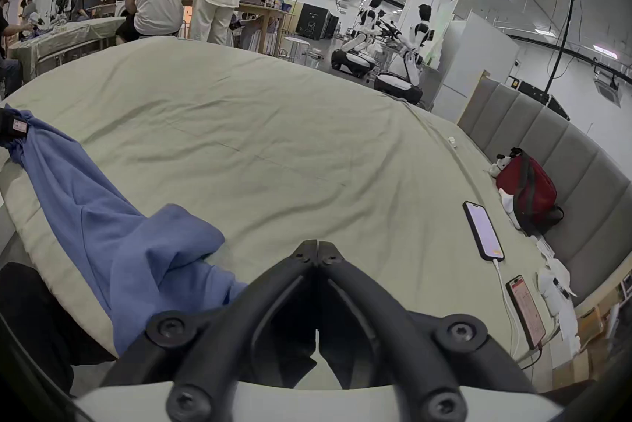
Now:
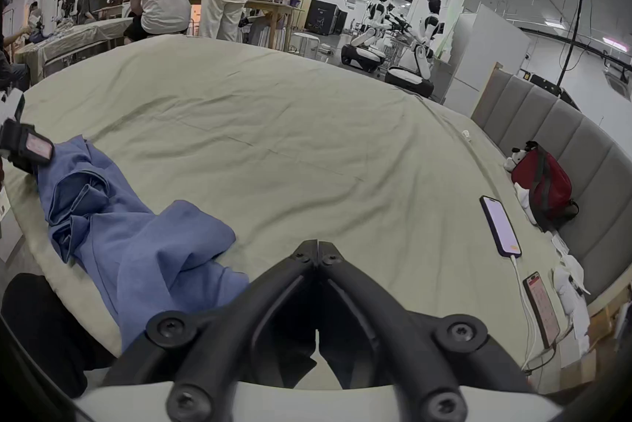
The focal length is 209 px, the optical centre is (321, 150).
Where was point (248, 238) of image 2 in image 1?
[235, 240]
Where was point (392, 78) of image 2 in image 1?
[381, 83]
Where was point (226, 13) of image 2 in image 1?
[216, 17]
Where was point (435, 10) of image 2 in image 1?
[426, 17]
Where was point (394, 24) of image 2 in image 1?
[384, 31]
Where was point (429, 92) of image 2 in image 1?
[417, 98]
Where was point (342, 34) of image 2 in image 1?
[333, 38]
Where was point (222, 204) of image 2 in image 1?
[210, 208]
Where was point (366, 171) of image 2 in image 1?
[350, 177]
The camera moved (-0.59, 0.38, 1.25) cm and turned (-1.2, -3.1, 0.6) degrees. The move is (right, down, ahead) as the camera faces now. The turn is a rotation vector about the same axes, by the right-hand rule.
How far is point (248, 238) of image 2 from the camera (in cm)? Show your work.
Match in image 1: (235, 240)
Lens distortion: too large to triangulate
Depth by eye ≈ 20.6 cm
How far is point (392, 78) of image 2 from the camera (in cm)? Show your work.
Match in image 1: (381, 83)
Lens distortion: small
With the camera's turn undone = (381, 83) rotated by (1.2, 3.1, -0.6) degrees = (393, 76)
Parallax in y = 76 - 78 = -2 px, too small to triangulate
Depth by eye ≈ 268.5 cm
